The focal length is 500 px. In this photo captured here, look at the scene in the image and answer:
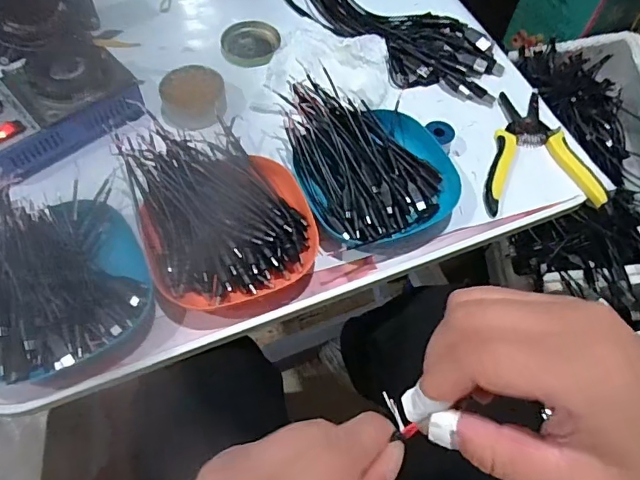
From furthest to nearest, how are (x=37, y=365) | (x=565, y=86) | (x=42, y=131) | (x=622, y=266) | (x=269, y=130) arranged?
(x=565, y=86), (x=622, y=266), (x=269, y=130), (x=42, y=131), (x=37, y=365)

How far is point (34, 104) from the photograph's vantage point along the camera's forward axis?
1.508ft

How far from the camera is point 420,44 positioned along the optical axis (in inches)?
22.06

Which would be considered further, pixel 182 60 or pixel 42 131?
pixel 182 60

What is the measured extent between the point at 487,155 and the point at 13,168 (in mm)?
438

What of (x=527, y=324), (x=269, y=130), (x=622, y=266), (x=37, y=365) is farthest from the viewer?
(x=622, y=266)

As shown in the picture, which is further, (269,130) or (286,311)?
(269,130)

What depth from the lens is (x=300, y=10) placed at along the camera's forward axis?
1.976 feet

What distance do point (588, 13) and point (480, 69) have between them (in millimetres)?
413

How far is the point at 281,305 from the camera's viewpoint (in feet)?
1.357

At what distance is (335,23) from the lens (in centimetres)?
58.9

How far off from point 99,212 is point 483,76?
430mm

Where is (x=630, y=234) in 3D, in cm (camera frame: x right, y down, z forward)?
(42.3, -0.8, 68.2)

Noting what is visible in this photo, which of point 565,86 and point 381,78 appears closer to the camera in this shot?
point 381,78

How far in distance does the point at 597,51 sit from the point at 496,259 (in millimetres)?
404

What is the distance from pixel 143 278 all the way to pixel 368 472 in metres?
0.275

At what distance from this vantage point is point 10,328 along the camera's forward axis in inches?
14.55

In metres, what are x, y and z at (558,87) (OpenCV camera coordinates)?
(0.358, -0.229, 0.754)

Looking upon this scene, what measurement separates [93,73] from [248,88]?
0.152 metres

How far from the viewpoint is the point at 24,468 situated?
66.4cm

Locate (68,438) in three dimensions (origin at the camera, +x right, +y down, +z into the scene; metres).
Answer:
(-0.321, 0.253, 0.640)

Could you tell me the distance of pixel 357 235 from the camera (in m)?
0.429

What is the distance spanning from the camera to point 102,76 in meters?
0.481
